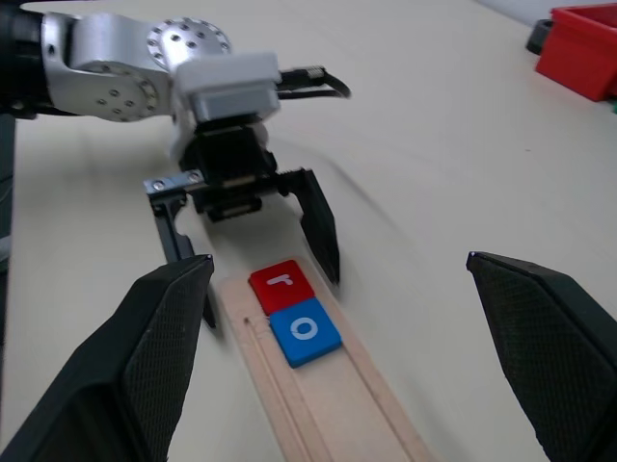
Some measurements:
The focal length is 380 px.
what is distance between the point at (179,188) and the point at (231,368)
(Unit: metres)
0.102 m
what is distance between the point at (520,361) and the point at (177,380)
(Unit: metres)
0.071 m
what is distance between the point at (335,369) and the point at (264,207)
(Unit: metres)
0.129 m
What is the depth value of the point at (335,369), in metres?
0.195 m
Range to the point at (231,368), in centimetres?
19.5 cm
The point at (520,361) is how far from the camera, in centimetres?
8.0 cm
